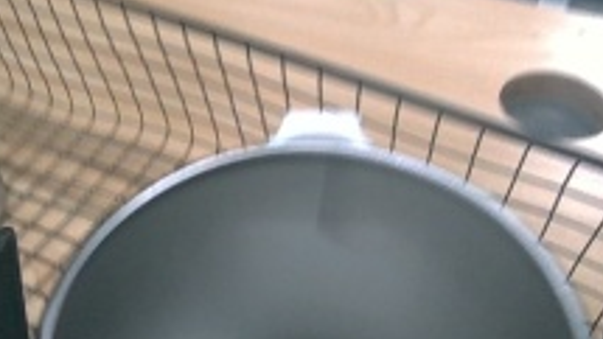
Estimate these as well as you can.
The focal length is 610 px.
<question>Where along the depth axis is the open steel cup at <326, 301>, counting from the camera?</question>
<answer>I'd estimate 12.5 cm.</answer>
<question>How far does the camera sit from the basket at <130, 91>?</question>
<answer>I'd say 30.8 cm.</answer>
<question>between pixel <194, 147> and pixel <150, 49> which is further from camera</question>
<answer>Pixel <150, 49>, I'd say.</answer>
